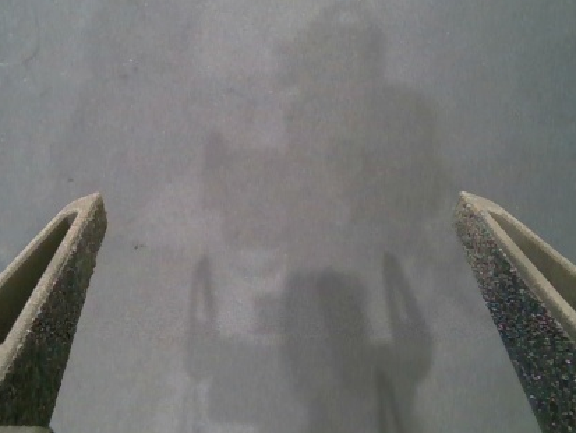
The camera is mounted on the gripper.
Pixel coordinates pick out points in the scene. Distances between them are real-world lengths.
* **spatial distance point x=119, y=282 to point x=140, y=319:** 24 millimeters.
* **depth at point x=147, y=261:** 253 millimeters.
* **depth of point x=564, y=159:** 257 millimeters.
